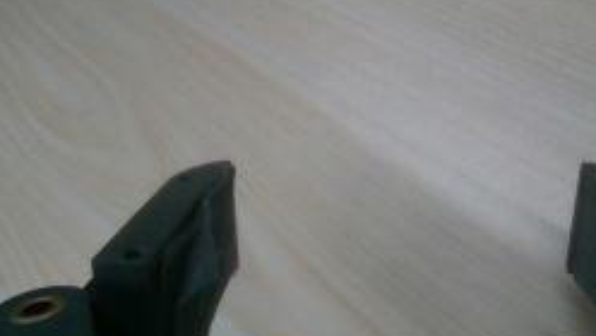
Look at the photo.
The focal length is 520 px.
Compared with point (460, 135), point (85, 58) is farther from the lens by 8.2 cm.
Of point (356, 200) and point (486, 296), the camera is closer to point (486, 296).
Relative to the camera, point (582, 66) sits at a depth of 12.9 cm.
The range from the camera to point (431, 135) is 14.1 cm.
